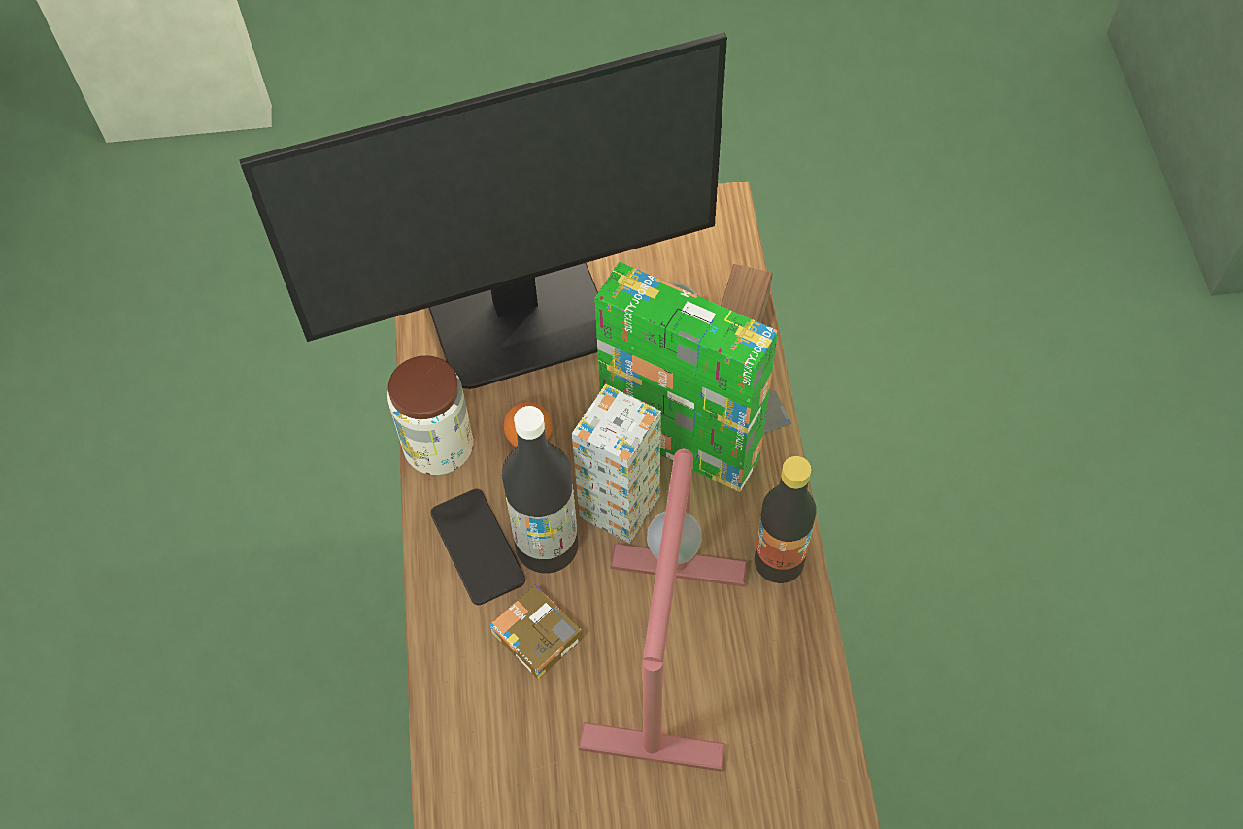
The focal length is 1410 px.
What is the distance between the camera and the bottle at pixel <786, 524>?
1.55 metres
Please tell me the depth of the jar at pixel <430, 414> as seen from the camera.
1.64 metres
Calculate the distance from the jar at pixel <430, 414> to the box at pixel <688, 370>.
0.31 metres
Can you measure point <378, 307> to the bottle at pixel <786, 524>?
0.58 metres
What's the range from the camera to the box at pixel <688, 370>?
1.56 metres
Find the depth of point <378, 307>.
1.74 metres
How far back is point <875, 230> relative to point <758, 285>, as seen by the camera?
0.96 metres
